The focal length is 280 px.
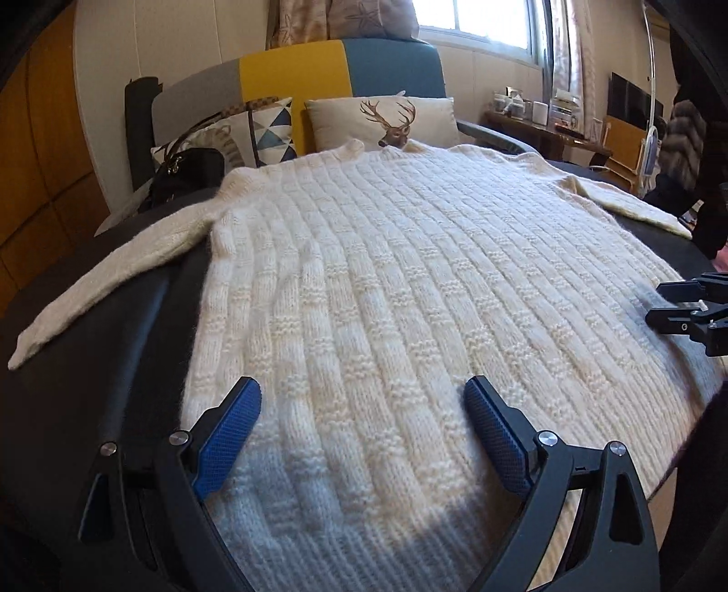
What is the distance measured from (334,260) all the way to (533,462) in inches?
6.06

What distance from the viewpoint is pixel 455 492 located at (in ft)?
0.25

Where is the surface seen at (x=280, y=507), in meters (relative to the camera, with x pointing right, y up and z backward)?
(-0.028, -0.072, -0.078)

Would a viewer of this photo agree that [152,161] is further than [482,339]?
Yes

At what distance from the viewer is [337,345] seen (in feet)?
0.42

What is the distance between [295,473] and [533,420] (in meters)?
0.10

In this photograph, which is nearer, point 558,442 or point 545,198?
point 558,442

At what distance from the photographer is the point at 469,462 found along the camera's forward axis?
8.5 cm

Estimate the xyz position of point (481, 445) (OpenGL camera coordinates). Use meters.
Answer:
(0.046, -0.053, -0.089)

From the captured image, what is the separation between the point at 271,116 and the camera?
665 mm

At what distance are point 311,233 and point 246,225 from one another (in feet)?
0.21

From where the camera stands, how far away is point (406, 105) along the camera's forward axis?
0.73 meters

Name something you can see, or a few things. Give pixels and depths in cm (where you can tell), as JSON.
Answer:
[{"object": "black padded table", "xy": [91, 355]}, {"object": "cream knitted sweater", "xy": [401, 283], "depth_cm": 15.9}, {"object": "black handbag", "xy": [186, 175], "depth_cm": 61.6}, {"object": "triangle-patterned cushion", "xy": [269, 130], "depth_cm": 67.7}]

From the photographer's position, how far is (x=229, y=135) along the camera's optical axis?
661 millimetres

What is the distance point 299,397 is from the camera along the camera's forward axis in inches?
4.35

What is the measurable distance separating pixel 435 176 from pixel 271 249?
220 millimetres

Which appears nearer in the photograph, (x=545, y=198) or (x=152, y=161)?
(x=545, y=198)

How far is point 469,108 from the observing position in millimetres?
1064
